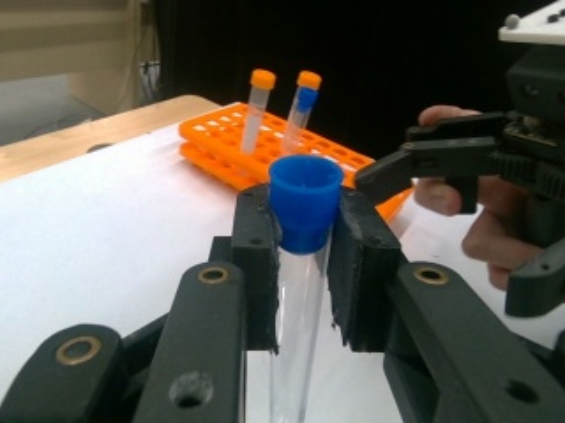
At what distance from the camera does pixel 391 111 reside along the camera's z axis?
1.065 m

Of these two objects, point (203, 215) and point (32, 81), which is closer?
point (203, 215)

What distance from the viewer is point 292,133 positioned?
1.291 ft

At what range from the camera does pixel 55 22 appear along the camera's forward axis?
4.431 ft

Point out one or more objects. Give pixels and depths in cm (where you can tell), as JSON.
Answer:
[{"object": "orange cap", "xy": [262, 80], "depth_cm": 34.8}, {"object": "clear tube", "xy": [297, 309]}]

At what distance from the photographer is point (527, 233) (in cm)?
23.4

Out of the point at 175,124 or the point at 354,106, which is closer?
the point at 175,124

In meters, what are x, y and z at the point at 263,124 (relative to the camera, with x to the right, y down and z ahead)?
(-0.023, -0.106, 0.465)

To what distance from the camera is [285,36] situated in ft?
3.872

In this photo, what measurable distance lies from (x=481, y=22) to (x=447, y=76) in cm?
12.9

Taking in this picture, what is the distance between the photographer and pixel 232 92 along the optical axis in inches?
56.40

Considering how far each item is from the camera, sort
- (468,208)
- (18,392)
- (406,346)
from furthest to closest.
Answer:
1. (468,208)
2. (406,346)
3. (18,392)

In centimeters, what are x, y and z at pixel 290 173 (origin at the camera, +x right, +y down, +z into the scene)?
(0.2, -1.0, 10.5)

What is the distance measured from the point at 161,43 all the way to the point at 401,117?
89.6 centimetres

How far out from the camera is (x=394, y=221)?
0.438 metres

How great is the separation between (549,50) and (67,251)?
335 mm

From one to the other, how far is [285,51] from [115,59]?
0.860 m

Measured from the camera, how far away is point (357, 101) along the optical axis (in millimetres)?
1117
